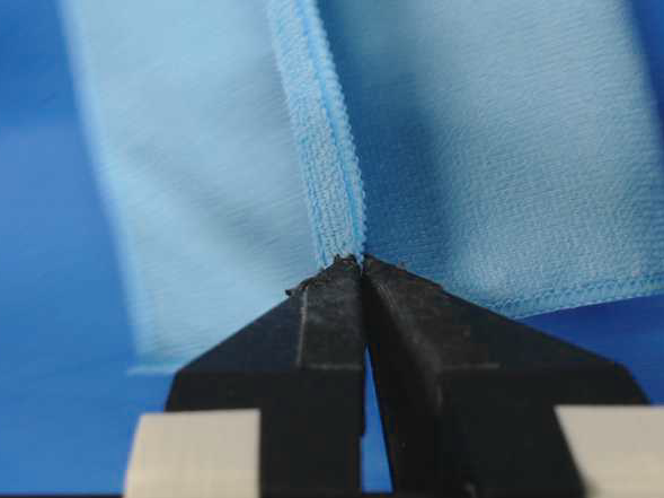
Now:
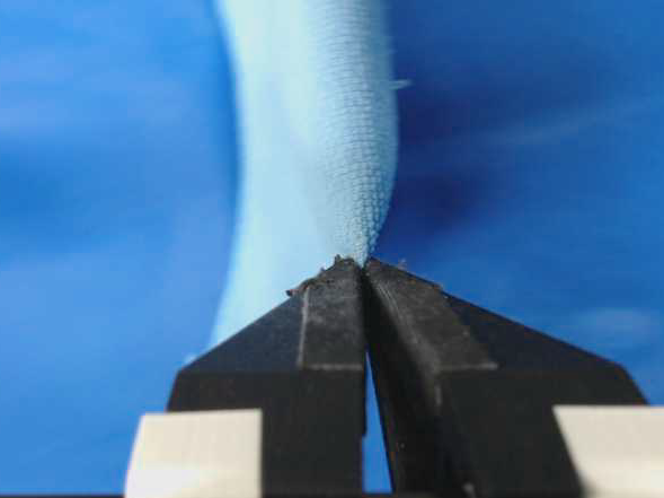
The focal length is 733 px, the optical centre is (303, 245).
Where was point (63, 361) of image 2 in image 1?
[22, 264]
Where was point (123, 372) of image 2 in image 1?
[98, 279]
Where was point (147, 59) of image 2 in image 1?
out of view
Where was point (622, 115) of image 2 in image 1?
out of view
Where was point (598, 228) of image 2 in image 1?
out of view
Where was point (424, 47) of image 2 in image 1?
out of view
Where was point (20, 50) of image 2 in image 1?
out of view
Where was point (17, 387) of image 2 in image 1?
out of view
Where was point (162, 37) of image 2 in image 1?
out of view
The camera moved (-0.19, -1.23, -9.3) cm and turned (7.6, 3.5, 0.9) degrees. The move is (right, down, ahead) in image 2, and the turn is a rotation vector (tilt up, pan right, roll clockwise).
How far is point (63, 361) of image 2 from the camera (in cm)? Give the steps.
Match in image 1: (22, 264)
Lens distortion: small
Without the rotation = (22, 264) rotated by (-7.6, -3.5, -0.9) degrees = (-34, 369)
Disparity in x = -34 − 63 = -97 px
Pixels from centre = -34 − 303 = -337 px
Depth = (focal length × move right − pixels from centre × move ahead) / disparity = (733 × (-0.19) − (-337) × (-9.3)) / (-97) = (-139.27 − 3134.1) / (-97) = -3273.37 / (-97) = 33.7 cm
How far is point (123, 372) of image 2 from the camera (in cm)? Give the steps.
Match in image 1: (98, 279)
Lens distortion: small
Without the rotation = (98, 279) rotated by (-7.6, -3.5, -0.9) degrees = (46, 383)
Disparity in x = 46 − 123 = -77 px
Pixels from centre = 46 − 303 = -257 px
Depth = (focal length × move right − pixels from centre × move ahead) / disparity = (733 × (-0.19) − (-257) × (-9.3)) / (-77) = (-139.27 − 2390.1) / (-77) = -2529.37 / (-77) = 32.8 cm
